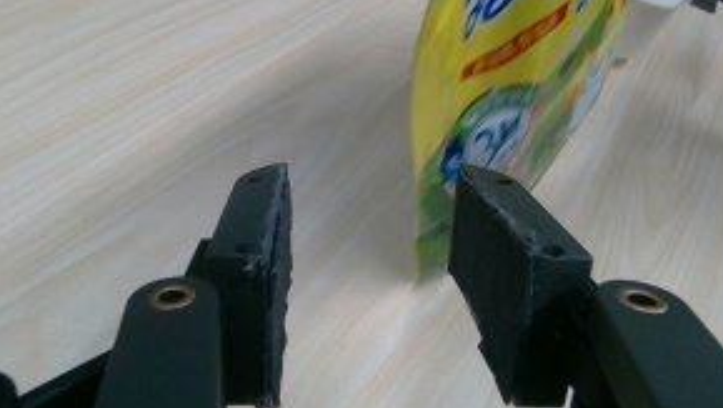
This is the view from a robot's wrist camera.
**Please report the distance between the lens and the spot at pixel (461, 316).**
~23.4 cm

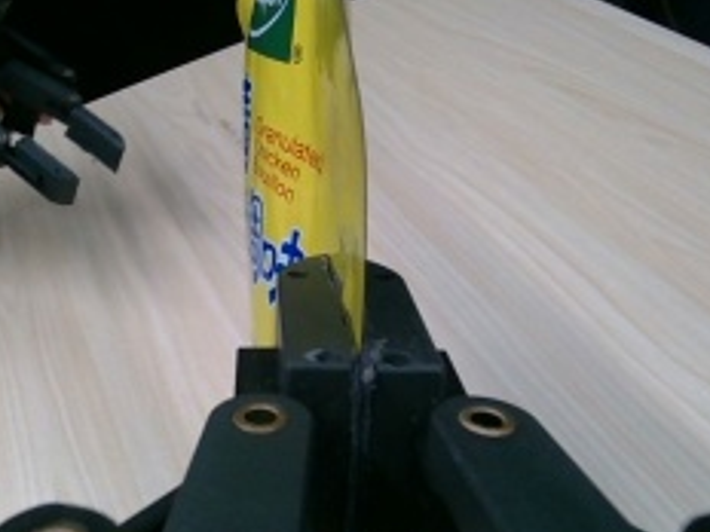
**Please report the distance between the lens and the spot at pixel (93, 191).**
~48.3 cm

